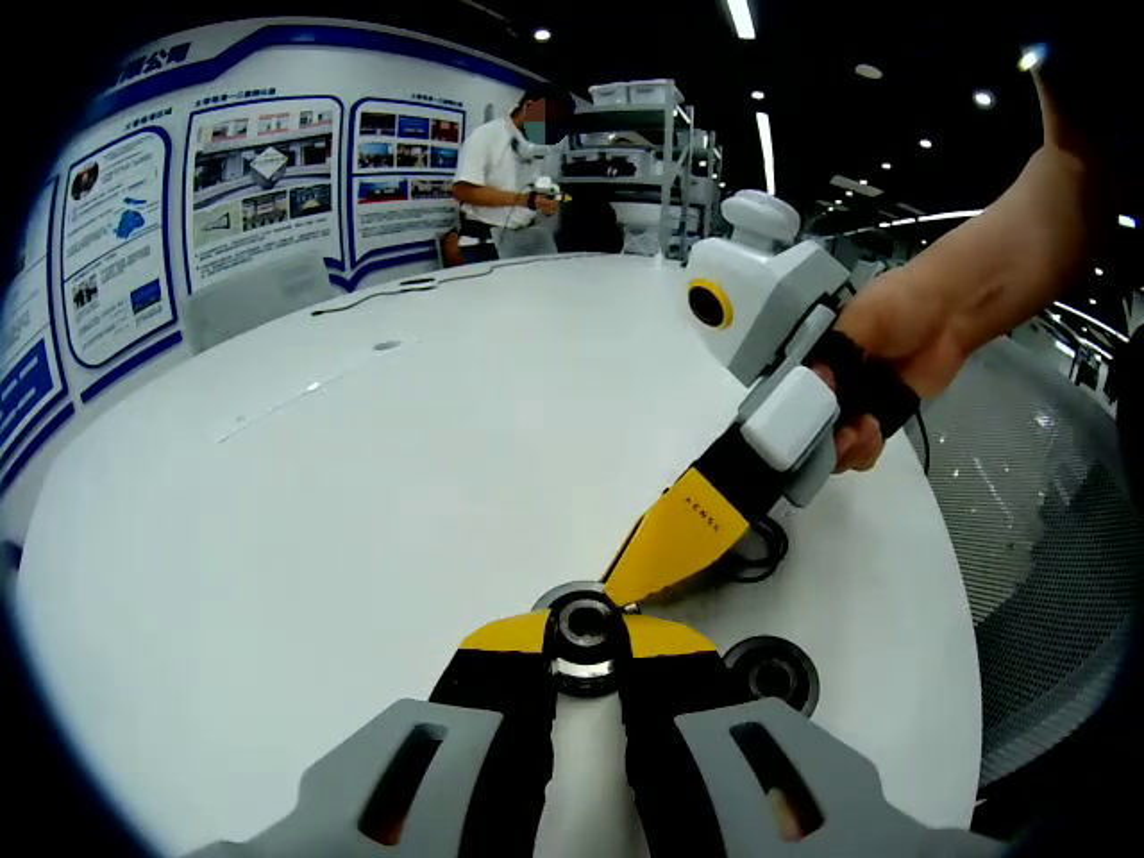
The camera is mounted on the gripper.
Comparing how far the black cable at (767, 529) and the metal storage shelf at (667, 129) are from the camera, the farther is the metal storage shelf.
